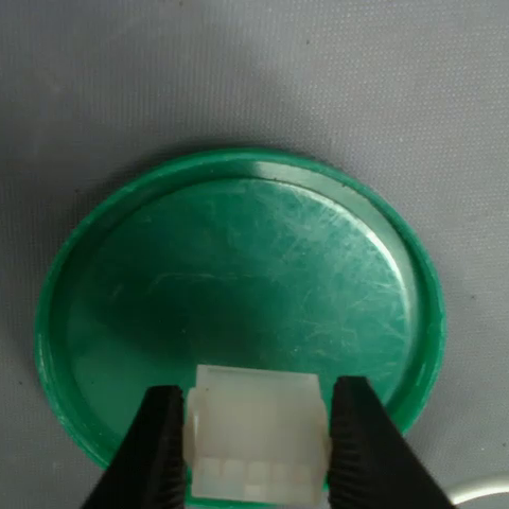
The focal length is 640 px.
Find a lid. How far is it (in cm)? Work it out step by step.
Pixel: (237, 275)
Edges: (35, 321), (437, 277)
Size in pixels = sqrt((437 - 35)**2 + (321 - 277)**2) = 404 px
Actual size ~ 8.6 cm
Distance = focal length * actual size / size in pixels = 640 * 8.6 / 404 = 13.6 cm
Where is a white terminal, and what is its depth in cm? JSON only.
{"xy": [258, 432], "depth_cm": 11.5}
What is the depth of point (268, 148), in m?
0.126
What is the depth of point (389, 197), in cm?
13.2
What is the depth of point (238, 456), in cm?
11.3
